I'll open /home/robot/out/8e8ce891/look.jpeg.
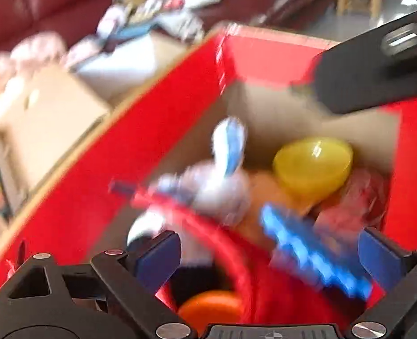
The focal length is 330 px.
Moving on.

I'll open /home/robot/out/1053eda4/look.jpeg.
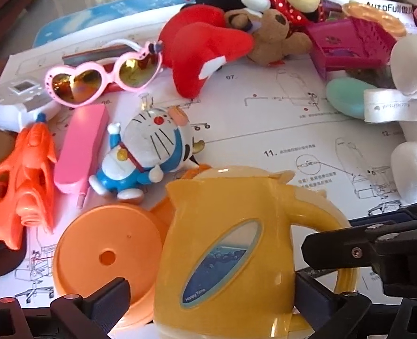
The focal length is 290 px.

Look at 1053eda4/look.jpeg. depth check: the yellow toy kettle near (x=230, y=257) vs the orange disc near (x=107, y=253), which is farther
The orange disc.
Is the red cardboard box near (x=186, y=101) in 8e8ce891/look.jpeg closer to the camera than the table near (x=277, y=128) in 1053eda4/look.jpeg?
Nope.
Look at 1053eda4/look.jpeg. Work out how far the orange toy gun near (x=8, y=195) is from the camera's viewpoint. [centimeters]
About 19.2 centimeters.
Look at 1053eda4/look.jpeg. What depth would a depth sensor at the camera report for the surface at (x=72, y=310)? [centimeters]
About 8.0 centimeters.
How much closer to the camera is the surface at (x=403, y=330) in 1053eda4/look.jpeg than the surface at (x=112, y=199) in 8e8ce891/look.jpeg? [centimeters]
25.2 centimeters.
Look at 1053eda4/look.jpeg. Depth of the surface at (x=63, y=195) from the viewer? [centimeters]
About 22.2 centimeters.
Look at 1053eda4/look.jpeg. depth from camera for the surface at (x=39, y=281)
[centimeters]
About 18.2 centimeters.
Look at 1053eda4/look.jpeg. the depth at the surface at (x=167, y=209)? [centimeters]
About 20.6 centimeters.
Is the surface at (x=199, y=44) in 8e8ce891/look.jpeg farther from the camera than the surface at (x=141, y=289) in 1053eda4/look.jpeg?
Yep.
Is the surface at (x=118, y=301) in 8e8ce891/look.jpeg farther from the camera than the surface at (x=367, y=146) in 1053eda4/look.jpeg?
Nope.
